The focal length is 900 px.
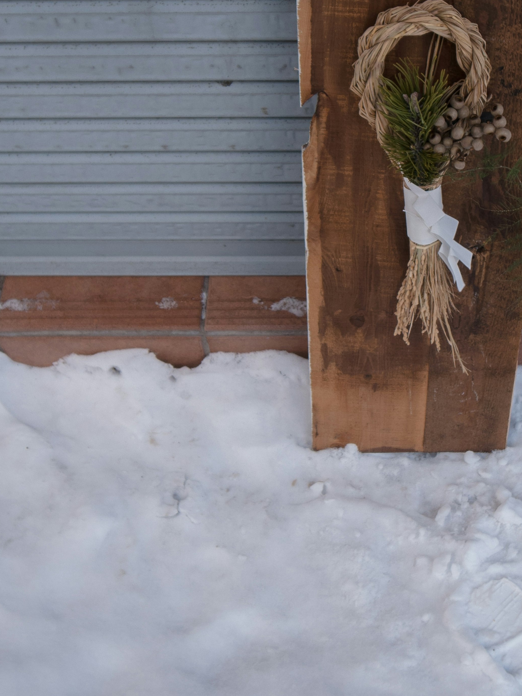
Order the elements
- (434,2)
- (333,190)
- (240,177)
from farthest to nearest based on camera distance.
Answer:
1. (240,177)
2. (333,190)
3. (434,2)

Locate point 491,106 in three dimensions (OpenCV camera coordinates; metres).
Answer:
(0.61, -0.64, 2.29)

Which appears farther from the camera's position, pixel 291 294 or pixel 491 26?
pixel 291 294

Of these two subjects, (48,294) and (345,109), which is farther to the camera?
(48,294)

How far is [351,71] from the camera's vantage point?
2.28 meters

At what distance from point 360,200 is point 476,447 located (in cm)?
105

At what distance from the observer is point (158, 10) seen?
2.62 m

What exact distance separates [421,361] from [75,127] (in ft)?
4.48

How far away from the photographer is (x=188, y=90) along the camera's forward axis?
2.80 metres

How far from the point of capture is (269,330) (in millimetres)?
3239

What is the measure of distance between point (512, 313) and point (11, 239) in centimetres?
184

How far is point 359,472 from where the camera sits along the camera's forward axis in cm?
309

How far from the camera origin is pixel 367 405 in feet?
9.84

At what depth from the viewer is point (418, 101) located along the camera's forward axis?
213cm

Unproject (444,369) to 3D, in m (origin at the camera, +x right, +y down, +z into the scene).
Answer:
(0.60, 0.07, 2.87)

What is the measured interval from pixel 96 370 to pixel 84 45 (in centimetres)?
118

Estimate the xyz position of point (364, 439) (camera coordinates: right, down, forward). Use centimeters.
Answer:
(36, 31, 310)

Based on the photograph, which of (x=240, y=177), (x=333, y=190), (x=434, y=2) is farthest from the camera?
(x=240, y=177)

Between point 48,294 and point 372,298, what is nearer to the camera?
point 372,298

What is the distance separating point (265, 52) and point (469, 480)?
1548 mm

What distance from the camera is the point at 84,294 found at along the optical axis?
11.1 feet

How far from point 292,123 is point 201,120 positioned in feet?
0.97

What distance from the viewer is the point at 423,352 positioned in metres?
2.84
